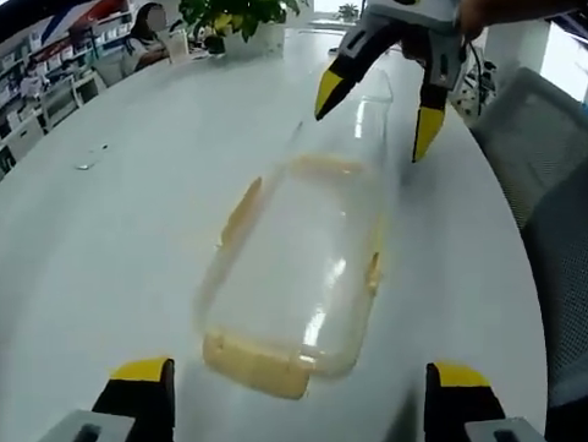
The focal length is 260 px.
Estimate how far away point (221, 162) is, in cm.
26.6
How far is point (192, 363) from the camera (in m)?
0.139
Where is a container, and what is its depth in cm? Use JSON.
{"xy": [286, 293], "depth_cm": 17.0}
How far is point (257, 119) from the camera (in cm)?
33.4
